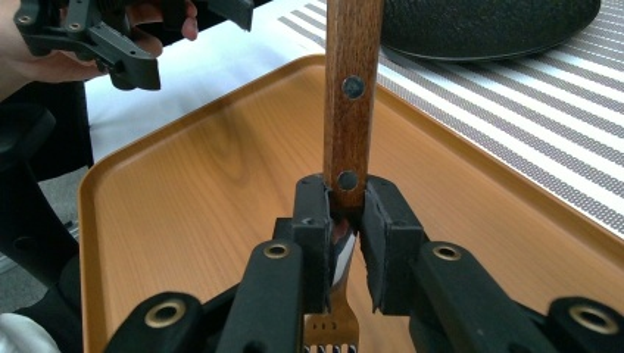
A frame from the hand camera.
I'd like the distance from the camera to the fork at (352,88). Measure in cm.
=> roughly 8.0 cm
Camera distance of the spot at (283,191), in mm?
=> roughly 238 mm
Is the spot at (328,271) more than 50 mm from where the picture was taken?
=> yep
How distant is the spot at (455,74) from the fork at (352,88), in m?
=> roughly 0.250 m
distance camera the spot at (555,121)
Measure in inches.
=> roughly 9.1 in
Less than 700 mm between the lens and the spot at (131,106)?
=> yep
